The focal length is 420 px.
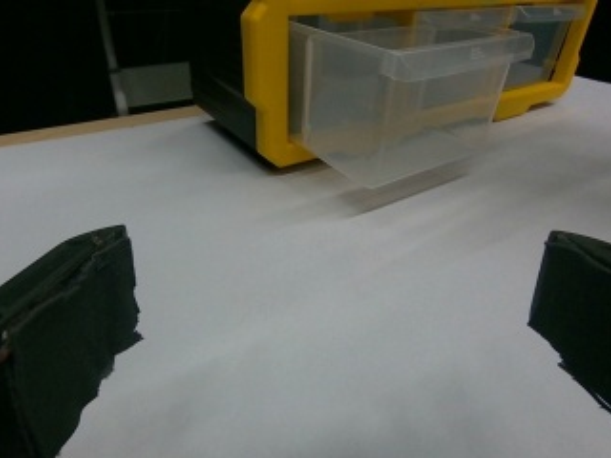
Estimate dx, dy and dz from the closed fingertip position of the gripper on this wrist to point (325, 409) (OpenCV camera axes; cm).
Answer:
(0.1, 6.0, 4.1)

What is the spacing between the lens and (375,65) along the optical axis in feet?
0.71

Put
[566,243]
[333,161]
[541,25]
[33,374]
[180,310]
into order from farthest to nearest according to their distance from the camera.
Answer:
[541,25] → [333,161] → [180,310] → [566,243] → [33,374]

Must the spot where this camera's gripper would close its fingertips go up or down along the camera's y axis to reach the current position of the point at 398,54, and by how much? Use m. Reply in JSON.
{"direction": "up", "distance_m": 0.092}

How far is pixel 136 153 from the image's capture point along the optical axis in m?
0.34

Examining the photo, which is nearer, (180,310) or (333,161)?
(180,310)

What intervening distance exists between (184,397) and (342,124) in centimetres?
17.4

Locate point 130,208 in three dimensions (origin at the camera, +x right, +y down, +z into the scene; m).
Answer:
(-0.115, -0.013, 0.268)

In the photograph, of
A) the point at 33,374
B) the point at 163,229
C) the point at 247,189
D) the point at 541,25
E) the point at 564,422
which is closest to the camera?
the point at 33,374

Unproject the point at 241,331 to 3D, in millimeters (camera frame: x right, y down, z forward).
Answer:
(-29, 46, 184)

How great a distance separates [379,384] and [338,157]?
0.15 m

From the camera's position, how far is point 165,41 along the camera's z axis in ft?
5.03

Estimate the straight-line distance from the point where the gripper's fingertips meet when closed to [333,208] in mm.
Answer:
164

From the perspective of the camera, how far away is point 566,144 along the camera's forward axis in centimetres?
38.6

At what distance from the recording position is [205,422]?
14.8 cm

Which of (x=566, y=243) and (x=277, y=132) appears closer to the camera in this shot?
(x=566, y=243)

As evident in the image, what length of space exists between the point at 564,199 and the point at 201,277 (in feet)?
0.84

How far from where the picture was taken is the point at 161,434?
14.4cm

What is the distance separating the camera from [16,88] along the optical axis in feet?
4.70

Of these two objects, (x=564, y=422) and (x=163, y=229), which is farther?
(x=163, y=229)

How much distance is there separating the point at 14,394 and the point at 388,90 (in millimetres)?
206

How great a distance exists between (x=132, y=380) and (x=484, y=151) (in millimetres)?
328

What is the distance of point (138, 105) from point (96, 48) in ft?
0.77

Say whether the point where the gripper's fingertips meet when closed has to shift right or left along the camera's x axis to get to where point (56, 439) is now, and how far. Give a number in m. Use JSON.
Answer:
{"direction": "left", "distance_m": 0.046}

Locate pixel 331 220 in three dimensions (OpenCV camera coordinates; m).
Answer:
(0.016, -0.005, 0.264)

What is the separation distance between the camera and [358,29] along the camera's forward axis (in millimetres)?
302

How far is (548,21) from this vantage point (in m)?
0.42
